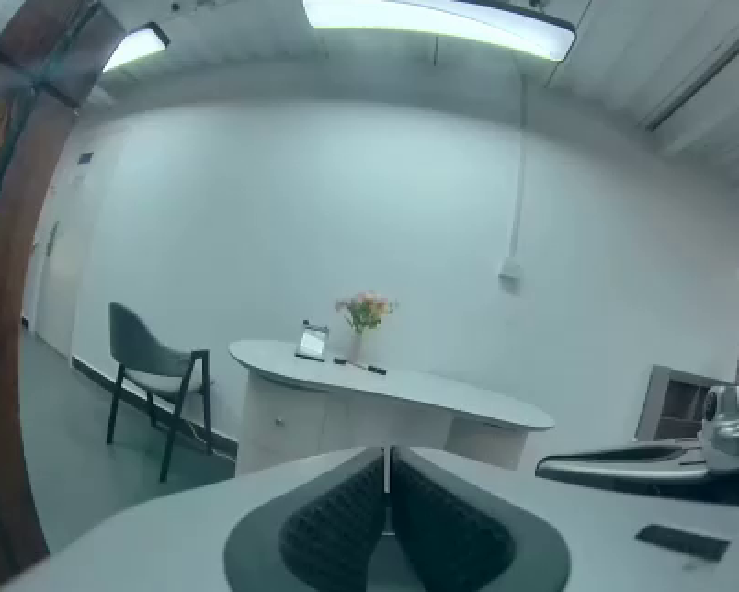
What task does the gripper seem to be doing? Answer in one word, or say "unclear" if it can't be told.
Unclear
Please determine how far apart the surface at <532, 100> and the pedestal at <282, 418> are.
2.12 m
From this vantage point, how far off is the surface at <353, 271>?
1.41 m
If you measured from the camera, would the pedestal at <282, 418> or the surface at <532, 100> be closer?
the pedestal at <282, 418>
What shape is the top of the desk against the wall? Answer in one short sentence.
The desk top is long with rounded ends.
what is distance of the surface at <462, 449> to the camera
0.88 m
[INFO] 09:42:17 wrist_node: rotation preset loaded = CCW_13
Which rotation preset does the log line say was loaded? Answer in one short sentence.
The loaded rotation preset is CCW_13.
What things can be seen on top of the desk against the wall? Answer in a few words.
Flowers in a vase, a small framed stand, a thin dark object
